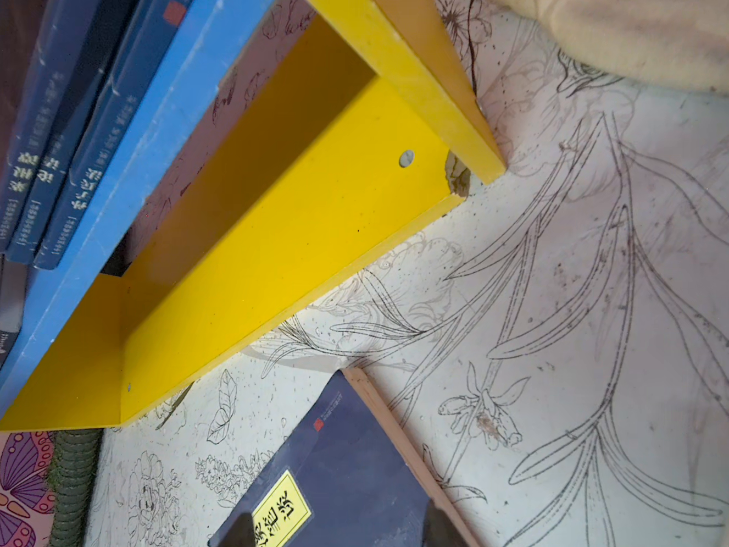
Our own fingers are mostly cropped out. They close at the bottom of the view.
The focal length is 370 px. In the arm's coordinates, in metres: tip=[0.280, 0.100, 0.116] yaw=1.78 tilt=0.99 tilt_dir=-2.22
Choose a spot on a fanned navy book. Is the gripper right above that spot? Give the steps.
Fanned navy book: at (338, 496)
Going straight down, the gripper lands at: (498, 477)
Offset right in the image ≈ -0.089 m
Offset up in the image ≈ -0.017 m
Image right, in the arm's axes = (cos(yaw), sin(yaw)) = (cos(1.78), sin(1.78)) = (-0.208, 0.978)
Image up, in the arm's axes = (-sin(yaw), cos(yaw)) = (-0.978, -0.208)
Move = offset right × image right + offset up × image up = -0.089 × (-0.208, 0.978) + (-0.017) × (-0.978, -0.208) = (0.035, -0.084) m
New position = tip + move = (0.280, 0.100) + (0.035, -0.084) = (0.315, 0.016) m
Distance to move = √(0.035² + (-0.084)²) = 0.091 m
Lined up (within 0.02 m)? 0.091 ≥ 0.02, so no
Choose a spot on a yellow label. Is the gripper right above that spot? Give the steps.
Yellow label: at (279, 516)
Going straight down, the gripper lands at: (498, 477)
Offset right in the image ≈ -0.142 m
Offset up in the image ≈ -0.035 m
Image right, in the arm's axes = (cos(yaw), sin(yaw)) = (cos(1.78), sin(1.78)) = (-0.208, 0.978)
Image up, in the arm's axes = (-sin(yaw), cos(yaw)) = (-0.978, -0.208)
Move = offset right × image right + offset up × image up = -0.142 × (-0.208, 0.978) + (-0.035) × (-0.978, -0.208) = (0.064, -0.132) m
New position = tip + move = (0.280, 0.100) + (0.064, -0.132) = (0.344, -0.032) m
Distance to move = √(0.064² + (-0.132)²) = 0.147 m
Lined up (within 0.02 m)? 0.147 ≥ 0.02, so no
